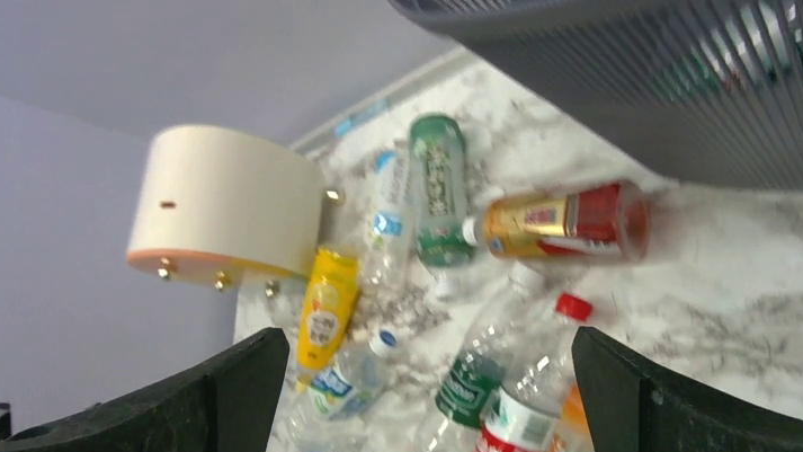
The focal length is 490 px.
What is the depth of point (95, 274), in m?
0.814
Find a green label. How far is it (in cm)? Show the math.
Position in the image: (464, 397)
Edge pixels: (452, 420), (480, 370)
Size in the image = √((480 − 452)² + (420 − 370)²) = 57 px
Real size ≈ 5.5 cm
Depth = focal length × real size ÷ size in the image = 490 × 5.5 ÷ 57 = 47.3 cm
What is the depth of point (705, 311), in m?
0.396
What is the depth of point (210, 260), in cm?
59.7
